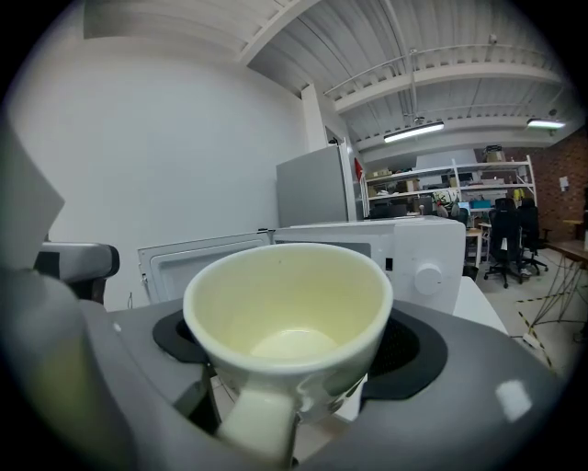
| the white microwave seen at <404, 254> depth from viewpoint (centimeters) | 15 |
